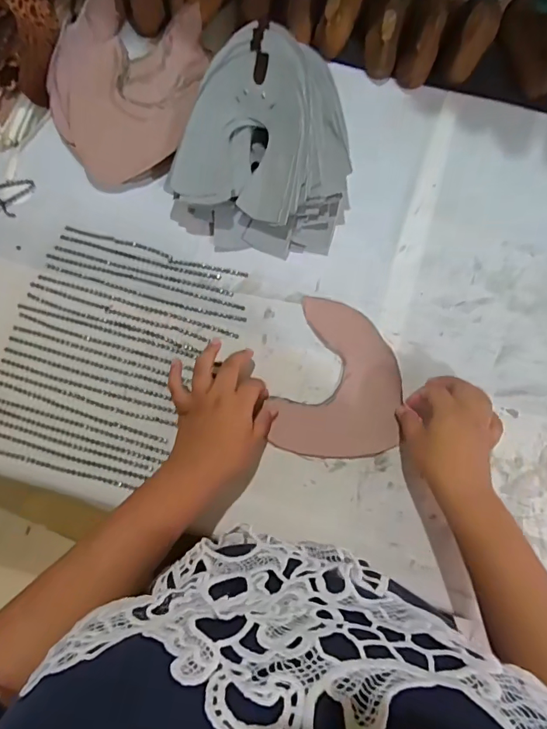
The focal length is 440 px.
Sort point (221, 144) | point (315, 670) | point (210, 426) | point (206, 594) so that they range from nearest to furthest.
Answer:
point (315, 670)
point (206, 594)
point (210, 426)
point (221, 144)

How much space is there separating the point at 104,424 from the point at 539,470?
451 millimetres

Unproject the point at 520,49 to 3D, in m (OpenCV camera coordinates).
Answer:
(0.291, -0.370, 0.519)

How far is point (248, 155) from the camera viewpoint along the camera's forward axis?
50.0 cm

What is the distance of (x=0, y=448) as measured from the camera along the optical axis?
18.37 inches

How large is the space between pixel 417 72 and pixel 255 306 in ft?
1.12

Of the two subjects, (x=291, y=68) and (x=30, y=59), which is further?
(x=30, y=59)

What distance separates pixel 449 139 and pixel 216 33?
32.5cm

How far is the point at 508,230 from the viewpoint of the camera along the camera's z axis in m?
0.51

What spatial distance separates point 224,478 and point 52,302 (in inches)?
11.33

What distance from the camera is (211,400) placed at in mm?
406

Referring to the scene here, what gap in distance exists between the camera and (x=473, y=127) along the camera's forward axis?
53.5cm

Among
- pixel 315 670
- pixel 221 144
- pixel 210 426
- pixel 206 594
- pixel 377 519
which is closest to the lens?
pixel 315 670

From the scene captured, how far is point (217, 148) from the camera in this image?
1.597ft

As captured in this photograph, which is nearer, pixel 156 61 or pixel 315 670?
pixel 315 670

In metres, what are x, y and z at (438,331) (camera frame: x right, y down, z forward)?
(0.182, -0.036, 0.486)

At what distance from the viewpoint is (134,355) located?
0.48 metres

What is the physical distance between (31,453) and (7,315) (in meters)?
0.16

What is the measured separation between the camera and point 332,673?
0.581 ft

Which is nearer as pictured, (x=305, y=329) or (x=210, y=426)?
(x=210, y=426)

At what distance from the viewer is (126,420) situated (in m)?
0.47

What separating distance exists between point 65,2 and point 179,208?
0.32m

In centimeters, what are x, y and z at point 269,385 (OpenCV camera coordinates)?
(-0.5, 2.2, 47.2)
